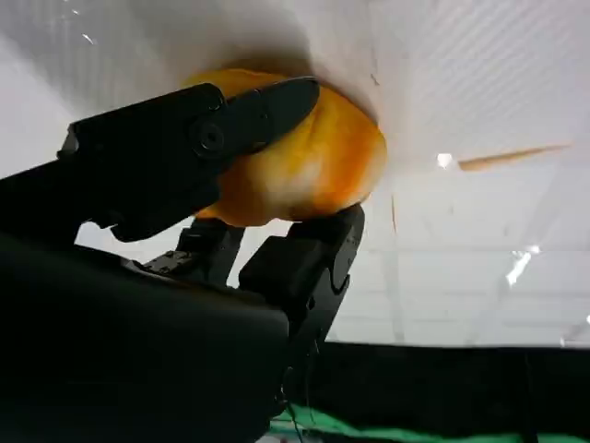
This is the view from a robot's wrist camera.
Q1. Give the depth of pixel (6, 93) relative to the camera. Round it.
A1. ~6 inches

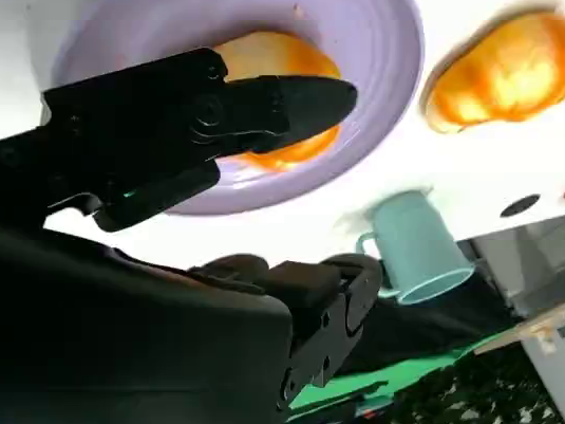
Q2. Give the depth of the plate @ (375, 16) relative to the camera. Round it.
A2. ~8 inches

